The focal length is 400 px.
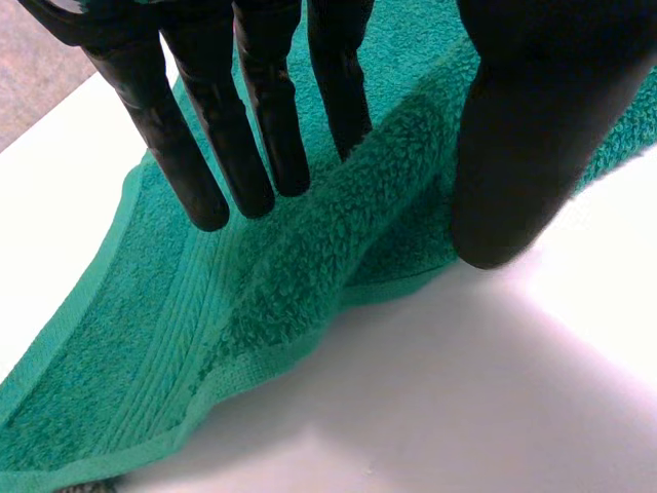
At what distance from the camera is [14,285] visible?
26.4cm

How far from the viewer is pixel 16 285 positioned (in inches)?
10.38

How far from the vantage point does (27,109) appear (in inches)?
21.81

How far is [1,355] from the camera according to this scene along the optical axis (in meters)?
0.23

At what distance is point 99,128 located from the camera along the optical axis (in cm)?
38.0

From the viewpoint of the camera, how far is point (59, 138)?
435 mm

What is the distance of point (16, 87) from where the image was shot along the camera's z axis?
539 millimetres
